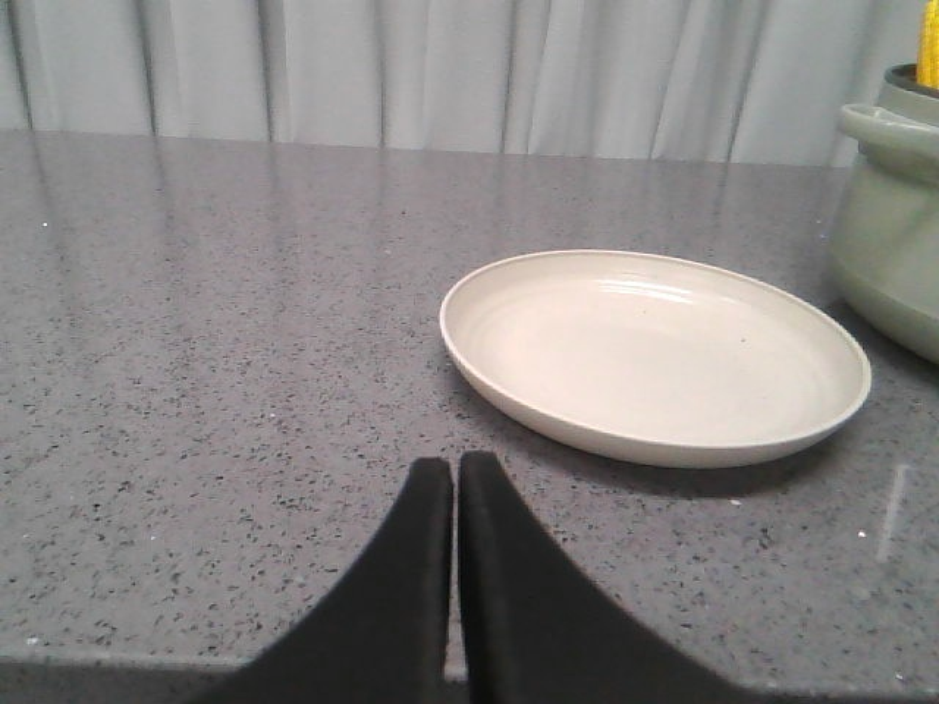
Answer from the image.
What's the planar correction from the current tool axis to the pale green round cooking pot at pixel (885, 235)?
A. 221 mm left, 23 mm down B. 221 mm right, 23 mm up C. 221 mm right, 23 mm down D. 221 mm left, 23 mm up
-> C
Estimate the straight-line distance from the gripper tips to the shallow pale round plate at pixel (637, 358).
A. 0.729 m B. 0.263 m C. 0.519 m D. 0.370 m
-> B
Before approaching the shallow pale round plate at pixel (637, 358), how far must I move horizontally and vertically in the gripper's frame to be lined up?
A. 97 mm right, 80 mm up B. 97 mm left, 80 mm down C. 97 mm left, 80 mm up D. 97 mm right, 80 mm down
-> D
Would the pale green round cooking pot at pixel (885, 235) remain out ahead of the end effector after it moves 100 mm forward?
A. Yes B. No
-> A
